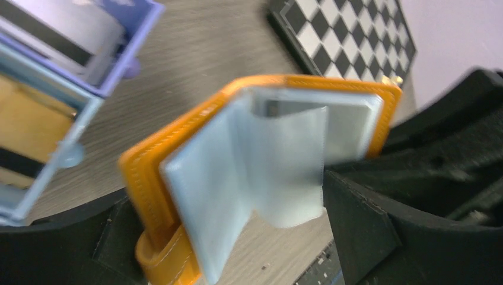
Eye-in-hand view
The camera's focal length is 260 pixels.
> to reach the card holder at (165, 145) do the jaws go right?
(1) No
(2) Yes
(1)
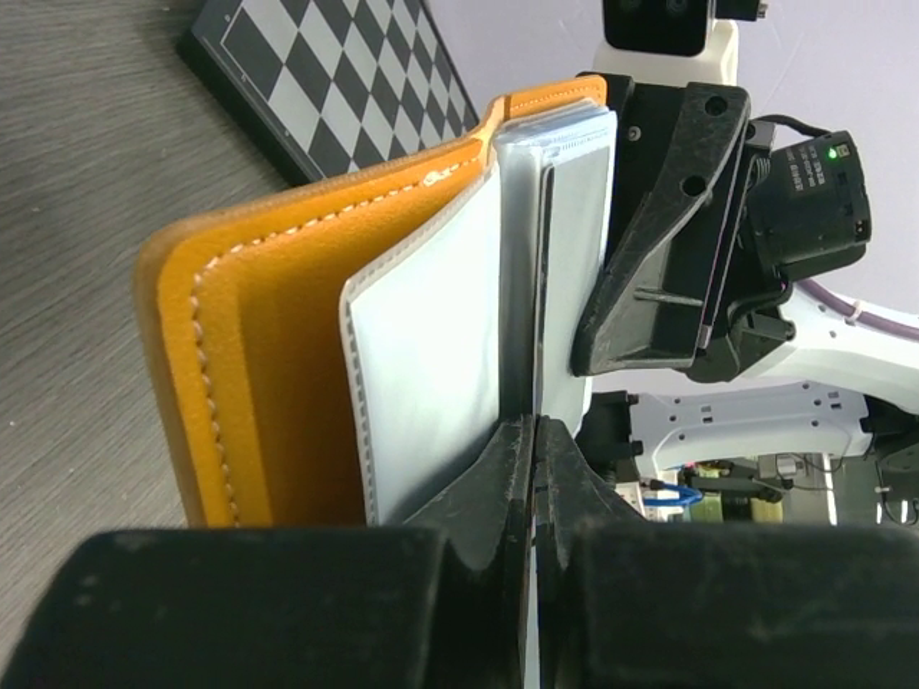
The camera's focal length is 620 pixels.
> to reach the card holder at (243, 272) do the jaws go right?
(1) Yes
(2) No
(2)
